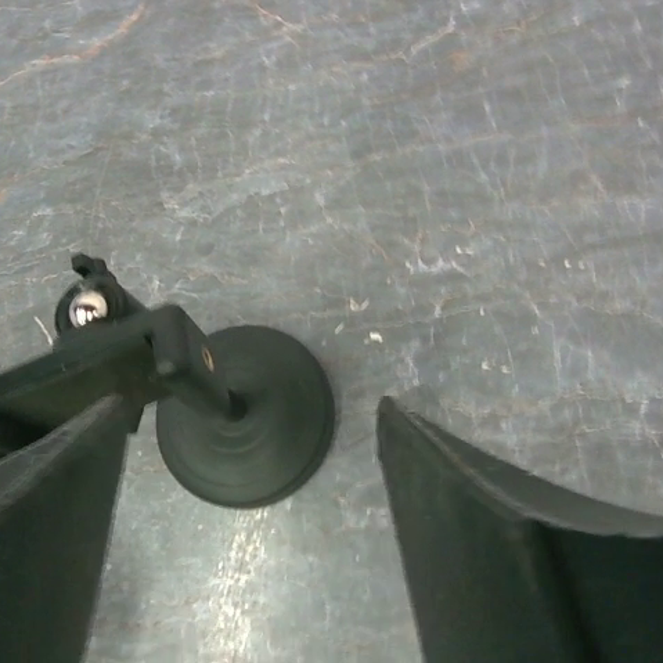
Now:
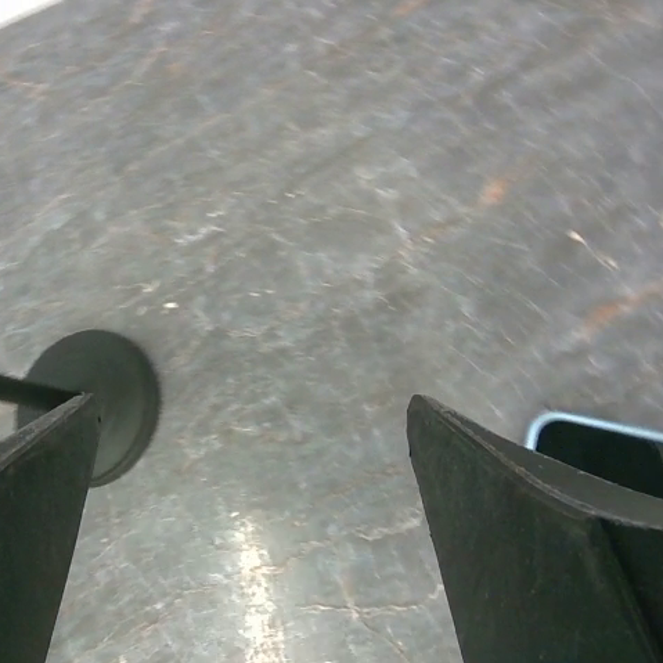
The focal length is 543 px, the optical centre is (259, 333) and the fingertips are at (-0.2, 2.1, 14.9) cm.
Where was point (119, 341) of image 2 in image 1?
[305, 355]
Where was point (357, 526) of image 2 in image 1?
out of view
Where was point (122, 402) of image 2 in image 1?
[294, 427]
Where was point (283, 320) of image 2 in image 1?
[512, 411]
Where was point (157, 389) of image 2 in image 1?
[333, 428]
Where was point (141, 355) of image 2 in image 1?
[326, 381]
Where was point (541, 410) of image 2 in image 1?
out of view
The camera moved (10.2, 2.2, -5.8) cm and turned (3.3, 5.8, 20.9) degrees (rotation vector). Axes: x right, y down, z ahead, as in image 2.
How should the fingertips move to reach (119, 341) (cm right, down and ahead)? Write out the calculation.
Match in image 1: (305, 355)
Lens distortion: small
Corrected for the turn = (305, 355) rotated by (-3.3, -5.8, -20.9) degrees = (262, 378)
Disparity in x = 262 - 119 = 143 px
Pixels from centre = 262 - 259 = 3 px
Depth = (focal length × move right - pixels from centre × move ahead) / disparity = (543 × 10.2 - 3 × (-5.8)) / 143 = (5538.6 - (-17.4)) / 143 = 5556 / 143 = 38.9 cm
Right of the camera = (x - centre x) × depth / focal length = (119 - 259) × 38.9 / 543 = -10.0 cm
Down from the camera = (y - centre y) × depth / focal length = (341 - 333) × 38.9 / 543 = 0.6 cm
Offset = (right, down, depth) - fingertips = (-10.0, 0.6, 38.9) - (-0.2, 2.1, 14.9) = (-9.8, -1.5, 24.0) cm
Would the fingertips close on that exact spot? no
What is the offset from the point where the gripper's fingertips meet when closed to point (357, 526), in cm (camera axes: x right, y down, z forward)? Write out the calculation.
Match in image 1: out of view, so can't triangulate
Depth by eye ≈ 31.5 cm
Right of the camera ≈ 5.8 cm
Down from the camera ≈ 11.3 cm
Offset = (right, down, depth) - fingertips = (5.8, 11.3, 31.5) - (-0.2, 2.1, 14.9) = (6.0, 9.2, 16.6) cm
Would the fingertips close on that exact spot? no
